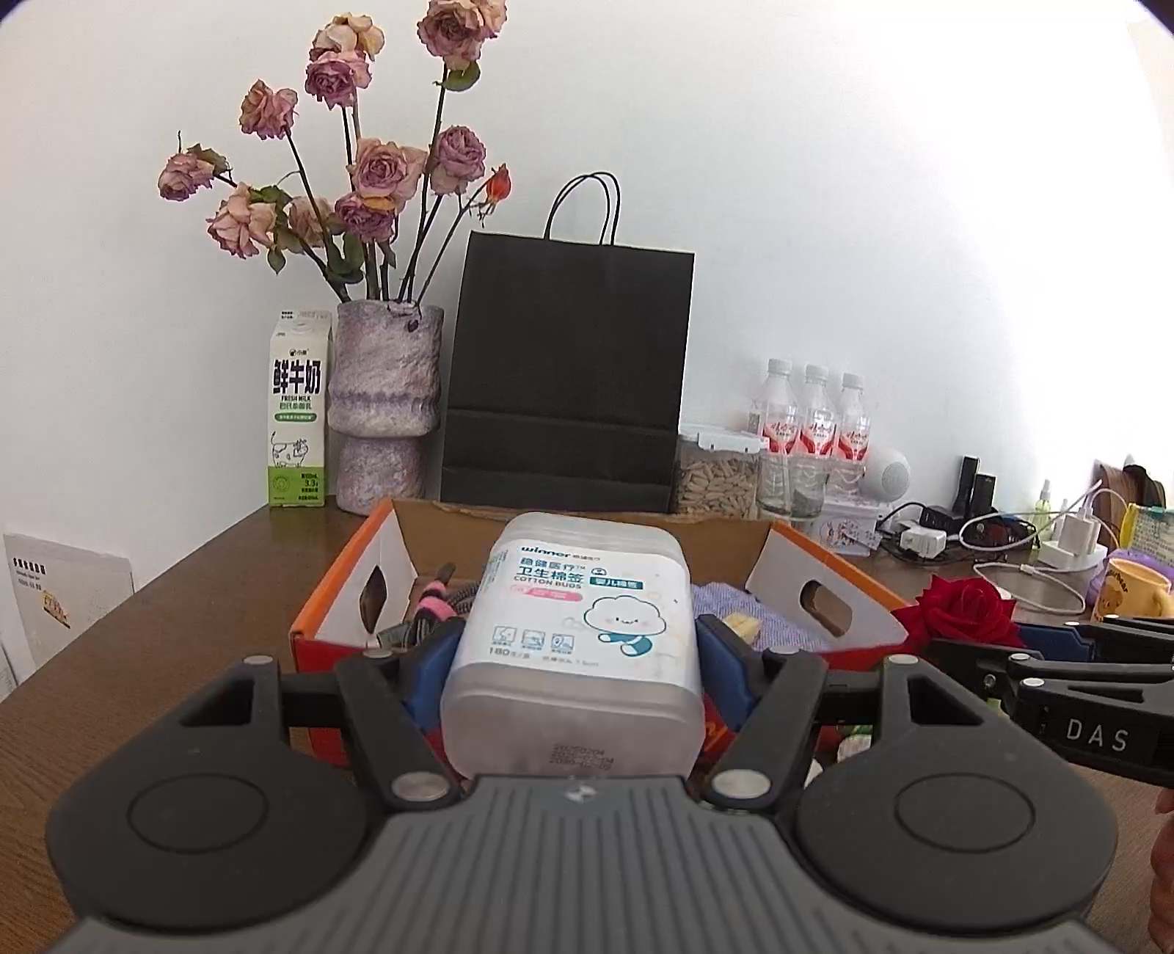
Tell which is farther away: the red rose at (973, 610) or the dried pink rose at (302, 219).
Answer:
The dried pink rose
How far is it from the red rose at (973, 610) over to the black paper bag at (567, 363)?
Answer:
472 millimetres
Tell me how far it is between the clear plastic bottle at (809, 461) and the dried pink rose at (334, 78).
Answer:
674 millimetres
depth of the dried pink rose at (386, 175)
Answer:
419 millimetres
